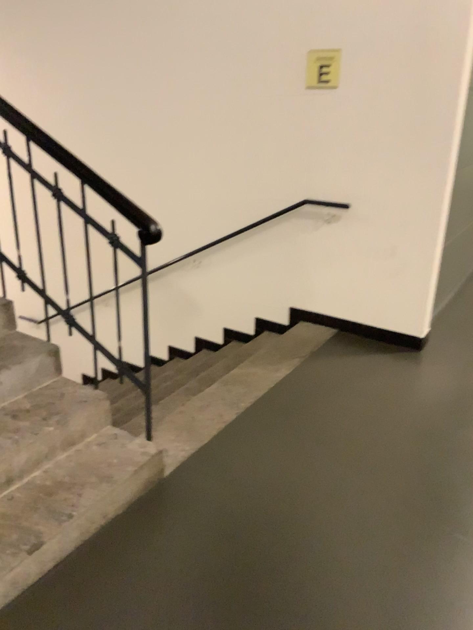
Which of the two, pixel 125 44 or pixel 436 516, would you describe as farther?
pixel 125 44

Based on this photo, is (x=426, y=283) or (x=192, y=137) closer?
(x=426, y=283)

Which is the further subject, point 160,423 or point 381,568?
point 160,423

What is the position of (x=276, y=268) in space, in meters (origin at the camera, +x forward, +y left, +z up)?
(3.88, -0.30, 0.29)

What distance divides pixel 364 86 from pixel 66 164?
2019mm

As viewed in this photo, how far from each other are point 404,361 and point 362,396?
0.57 meters

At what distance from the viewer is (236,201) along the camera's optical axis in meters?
3.89

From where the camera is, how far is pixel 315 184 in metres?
3.53

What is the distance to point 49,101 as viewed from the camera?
4.63 m

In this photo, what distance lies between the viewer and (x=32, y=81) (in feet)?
15.3

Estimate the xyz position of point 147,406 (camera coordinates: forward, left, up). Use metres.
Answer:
(2.28, 0.38, -0.42)

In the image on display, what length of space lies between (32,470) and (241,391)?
1.24 meters

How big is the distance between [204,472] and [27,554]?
30.4 inches

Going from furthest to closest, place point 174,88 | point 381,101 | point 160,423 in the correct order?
1. point 174,88
2. point 381,101
3. point 160,423

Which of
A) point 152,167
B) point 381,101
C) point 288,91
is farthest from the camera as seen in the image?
point 152,167

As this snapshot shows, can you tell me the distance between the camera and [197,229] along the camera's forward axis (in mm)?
4156

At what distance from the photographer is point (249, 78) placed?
3.56m

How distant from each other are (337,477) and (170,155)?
282cm

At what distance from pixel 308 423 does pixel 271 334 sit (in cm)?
121

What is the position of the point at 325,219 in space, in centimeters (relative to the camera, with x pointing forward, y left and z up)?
(356, -60, 60)

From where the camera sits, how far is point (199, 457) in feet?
7.73

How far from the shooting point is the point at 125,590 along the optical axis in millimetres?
1704

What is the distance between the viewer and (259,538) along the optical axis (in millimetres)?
1921
